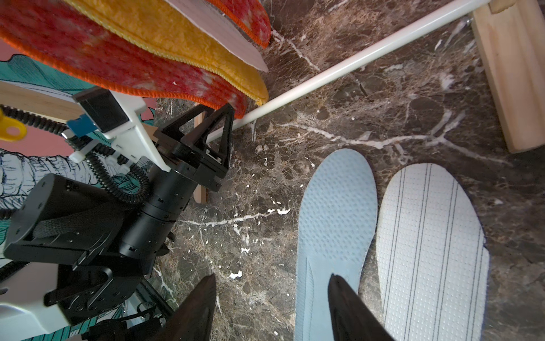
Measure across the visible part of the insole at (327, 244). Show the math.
True size ≈ 7.6 cm
Edges: (298, 244), (368, 246)
Apparent size = √((368 − 298)² + (246 − 244)²) = 70 px
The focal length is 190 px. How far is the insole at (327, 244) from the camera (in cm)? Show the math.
Depth = focal length × true size / apparent size = 190 × 7.6 / 70 = 20.6 cm
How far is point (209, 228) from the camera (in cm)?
36.9
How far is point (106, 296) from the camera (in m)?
0.214
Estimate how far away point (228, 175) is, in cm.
34.8
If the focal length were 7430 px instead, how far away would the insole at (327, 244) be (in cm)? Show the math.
Depth = focal length × true size / apparent size = 7430 × 7.6 / 70 = 806.7 cm
